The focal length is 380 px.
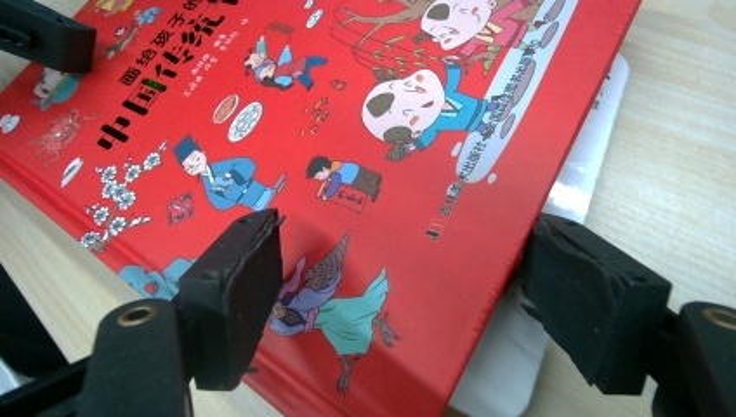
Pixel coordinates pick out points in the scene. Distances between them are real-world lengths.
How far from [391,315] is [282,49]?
10.5 cm

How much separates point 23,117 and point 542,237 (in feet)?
0.709

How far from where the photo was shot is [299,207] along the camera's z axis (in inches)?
4.03

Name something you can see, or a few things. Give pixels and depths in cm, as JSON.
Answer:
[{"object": "white sheet", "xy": [511, 357], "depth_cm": 10.9}, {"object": "cover", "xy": [348, 157], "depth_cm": 10.5}]

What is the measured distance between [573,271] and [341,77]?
8.9 cm

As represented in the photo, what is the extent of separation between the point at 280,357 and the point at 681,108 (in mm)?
147

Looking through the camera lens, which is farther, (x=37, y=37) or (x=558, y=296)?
(x=37, y=37)

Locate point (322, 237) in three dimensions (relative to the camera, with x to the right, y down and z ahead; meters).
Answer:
(-0.012, 0.008, 0.098)

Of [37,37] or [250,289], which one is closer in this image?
[250,289]

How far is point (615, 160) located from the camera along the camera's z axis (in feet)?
0.407

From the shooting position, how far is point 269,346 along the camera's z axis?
0.091 metres

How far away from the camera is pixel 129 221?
121 mm

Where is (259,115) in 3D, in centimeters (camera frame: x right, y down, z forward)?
(-3.6, -3.1, 12.6)

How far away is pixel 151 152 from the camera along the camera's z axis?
13.3 centimetres

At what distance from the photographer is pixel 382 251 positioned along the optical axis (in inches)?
3.64

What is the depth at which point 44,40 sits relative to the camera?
152mm

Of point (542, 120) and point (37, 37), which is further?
point (37, 37)

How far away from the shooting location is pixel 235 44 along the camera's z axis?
0.150 m
